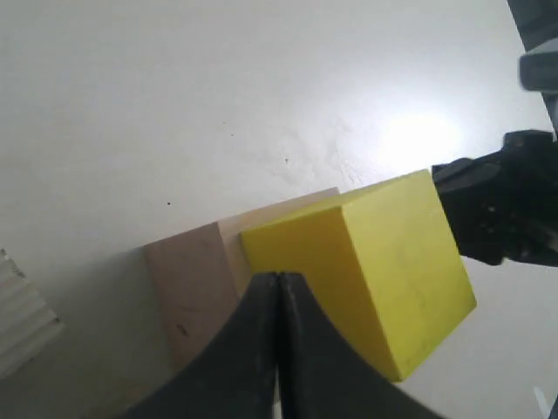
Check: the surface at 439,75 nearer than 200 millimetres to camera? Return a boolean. false
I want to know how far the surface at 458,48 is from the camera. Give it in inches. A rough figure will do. approx. 22 inches
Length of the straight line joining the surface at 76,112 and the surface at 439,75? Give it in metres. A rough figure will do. approx. 0.42 metres
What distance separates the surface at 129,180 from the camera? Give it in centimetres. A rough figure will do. approx. 24 centimetres
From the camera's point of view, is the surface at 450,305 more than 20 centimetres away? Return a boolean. false
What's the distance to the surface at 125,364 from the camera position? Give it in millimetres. approx. 217 millimetres
